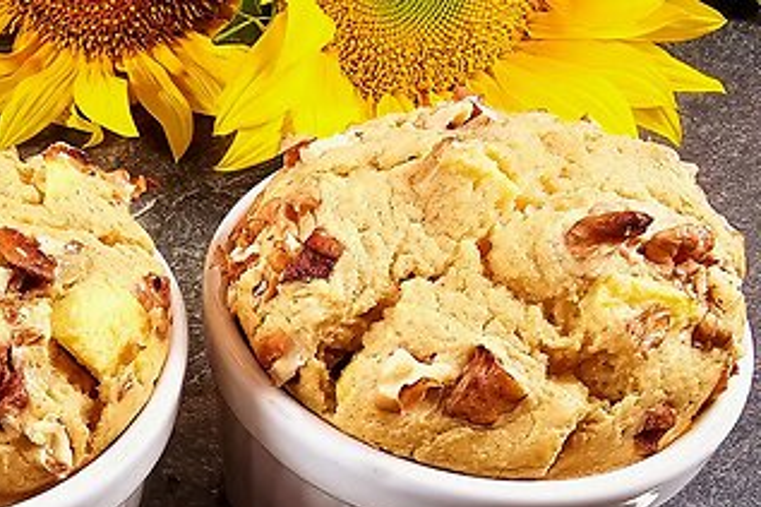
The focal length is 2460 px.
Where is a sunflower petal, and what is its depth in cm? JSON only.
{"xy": [162, 102], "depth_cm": 52.4}
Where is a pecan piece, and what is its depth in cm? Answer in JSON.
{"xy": [606, 229], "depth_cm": 39.0}
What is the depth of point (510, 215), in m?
0.400
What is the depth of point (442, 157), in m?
0.403
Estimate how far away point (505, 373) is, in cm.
38.0
